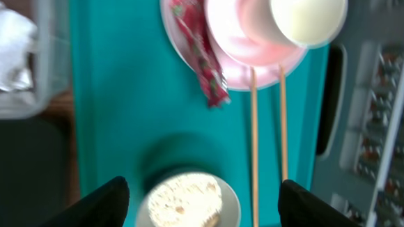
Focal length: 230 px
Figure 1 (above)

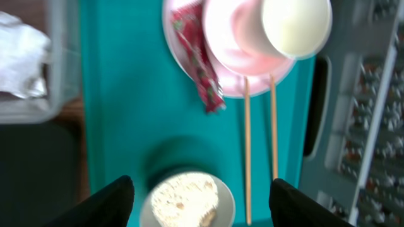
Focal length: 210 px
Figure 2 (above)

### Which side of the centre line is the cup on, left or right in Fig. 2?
right

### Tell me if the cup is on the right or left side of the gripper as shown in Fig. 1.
right

